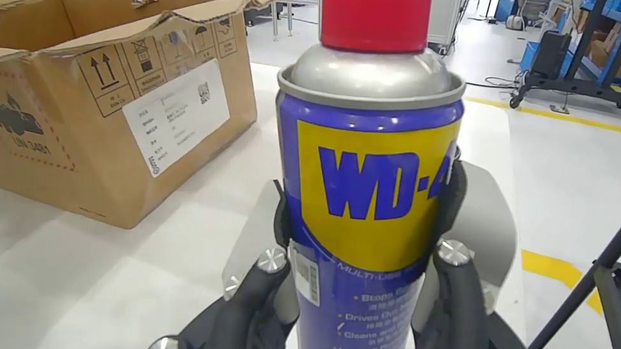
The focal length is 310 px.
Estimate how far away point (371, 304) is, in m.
0.110
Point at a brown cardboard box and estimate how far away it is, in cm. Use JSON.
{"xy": [94, 94], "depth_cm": 21.6}
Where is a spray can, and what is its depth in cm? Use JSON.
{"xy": [368, 108], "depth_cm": 8.0}
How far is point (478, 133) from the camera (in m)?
0.435
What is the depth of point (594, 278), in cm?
53.4
